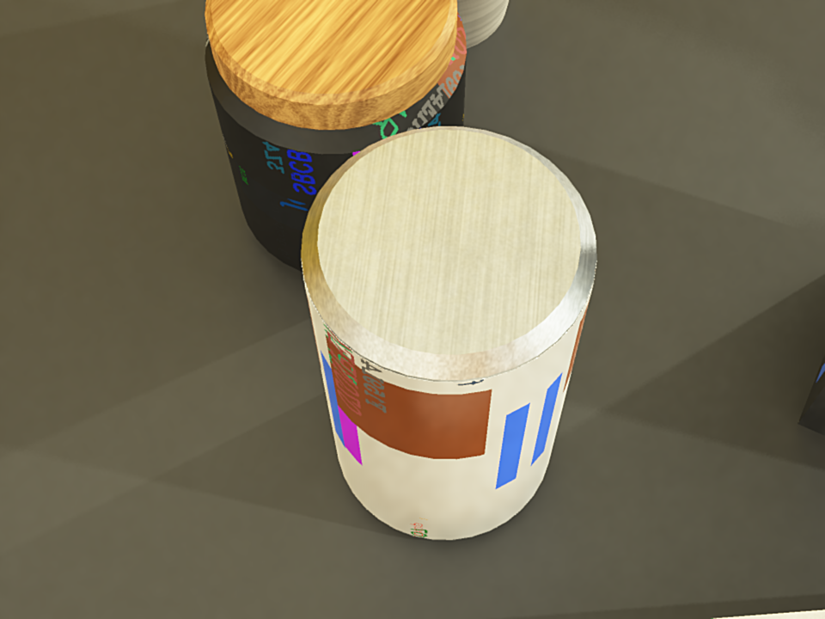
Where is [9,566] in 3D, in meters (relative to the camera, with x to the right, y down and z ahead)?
(-0.120, 0.076, 0.350)

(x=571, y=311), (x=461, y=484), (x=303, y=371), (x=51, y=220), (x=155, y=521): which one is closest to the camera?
(x=571, y=311)

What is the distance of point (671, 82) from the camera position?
43.2 centimetres

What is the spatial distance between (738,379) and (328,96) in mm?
162

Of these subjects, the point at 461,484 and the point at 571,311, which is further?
the point at 461,484

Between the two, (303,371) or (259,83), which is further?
(303,371)

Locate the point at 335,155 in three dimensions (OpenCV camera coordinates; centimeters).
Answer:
(-2.1, -4.3, 32.6)

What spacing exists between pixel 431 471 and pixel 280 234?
11.1 cm

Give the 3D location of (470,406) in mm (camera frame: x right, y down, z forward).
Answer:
(13, 21, 260)

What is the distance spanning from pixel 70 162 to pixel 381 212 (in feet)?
0.644

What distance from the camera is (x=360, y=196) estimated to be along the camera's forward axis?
264 mm

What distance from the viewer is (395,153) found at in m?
0.270

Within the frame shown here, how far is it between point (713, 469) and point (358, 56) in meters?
0.165

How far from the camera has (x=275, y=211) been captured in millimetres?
362

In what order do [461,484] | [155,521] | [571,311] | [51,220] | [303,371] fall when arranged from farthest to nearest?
1. [51,220]
2. [303,371]
3. [155,521]
4. [461,484]
5. [571,311]

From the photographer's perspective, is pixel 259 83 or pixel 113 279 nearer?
pixel 259 83

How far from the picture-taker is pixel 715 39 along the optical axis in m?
0.441

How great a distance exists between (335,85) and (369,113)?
0.012 m

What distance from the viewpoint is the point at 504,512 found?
34.0 centimetres

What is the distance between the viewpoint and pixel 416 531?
0.344 m

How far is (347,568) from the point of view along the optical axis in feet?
1.143

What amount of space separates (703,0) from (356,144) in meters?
0.193

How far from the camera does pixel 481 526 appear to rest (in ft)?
1.121
